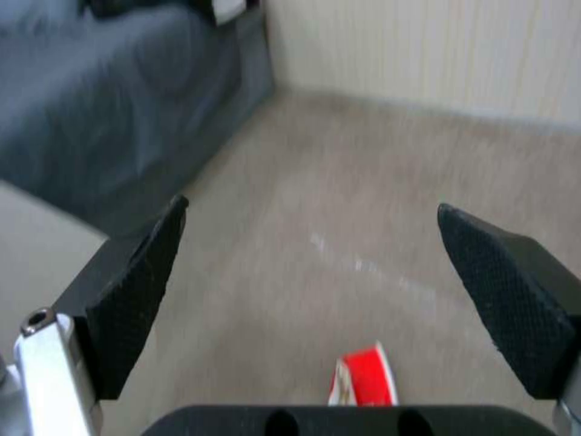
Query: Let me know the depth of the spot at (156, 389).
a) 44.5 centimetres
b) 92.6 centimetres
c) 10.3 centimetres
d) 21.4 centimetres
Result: a
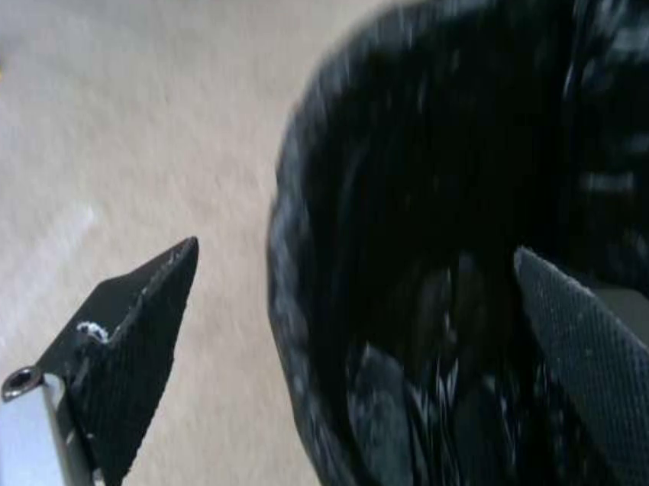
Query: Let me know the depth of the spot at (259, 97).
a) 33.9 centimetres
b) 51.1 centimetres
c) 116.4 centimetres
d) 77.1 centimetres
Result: b
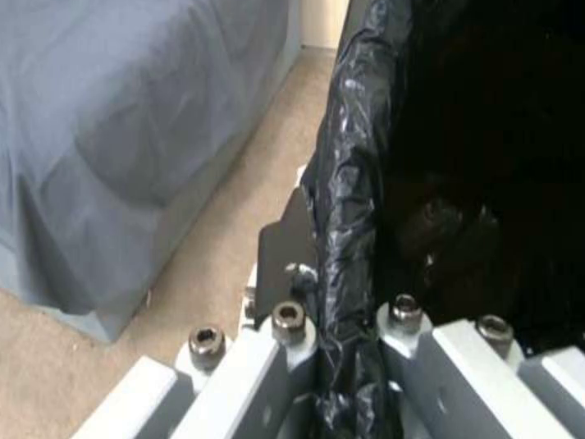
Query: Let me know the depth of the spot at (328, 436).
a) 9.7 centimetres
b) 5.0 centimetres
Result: a
